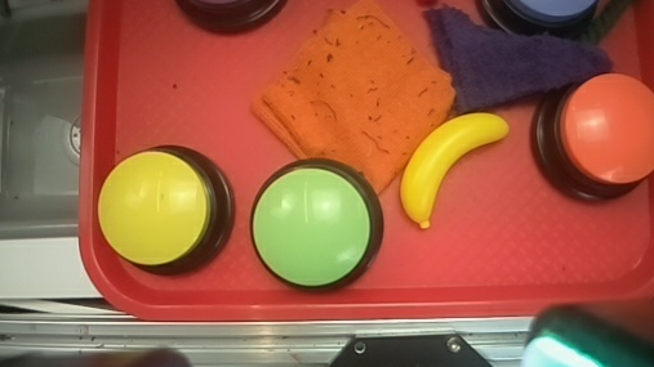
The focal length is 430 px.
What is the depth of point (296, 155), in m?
0.287
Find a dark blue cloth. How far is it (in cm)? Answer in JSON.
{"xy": [512, 62], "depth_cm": 27.6}
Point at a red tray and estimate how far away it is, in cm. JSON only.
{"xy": [519, 256], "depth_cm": 28.9}
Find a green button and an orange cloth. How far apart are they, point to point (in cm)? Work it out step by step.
Green button: pixel (315, 223), depth ≈ 25.4 cm
Orange cloth: pixel (357, 94), depth ≈ 27.7 cm
Offset in the image plane ≈ 8.8 cm
Depth offset = 27.7 - 25.4 = 2.3 cm
Distance = sqrt(offset in the image plane^2 + depth offset^2) = sqrt(8.8^2 + 2.3^2) = 9.1 cm
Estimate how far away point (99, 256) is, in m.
0.274
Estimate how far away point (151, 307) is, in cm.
27.3
